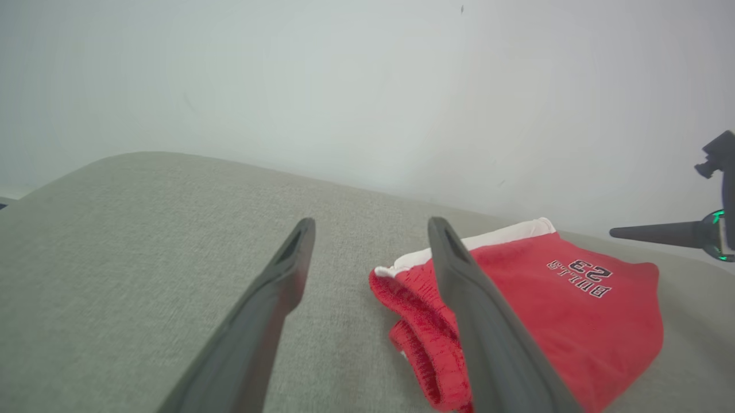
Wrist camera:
### distance camera pixel (60, 234)
In centimetres, please. No need to be exact. Just the number.
22

### Find the depth of pixel (155, 74). In centimetres, please. No need to be exact. Just the number.
45

### Check whether the distance from the camera to pixel (523, 104) is below 20 centimeters. (yes/no)
No.

### Which one is less deep in the scene, pixel (265, 30) or pixel (324, 384)?
pixel (324, 384)

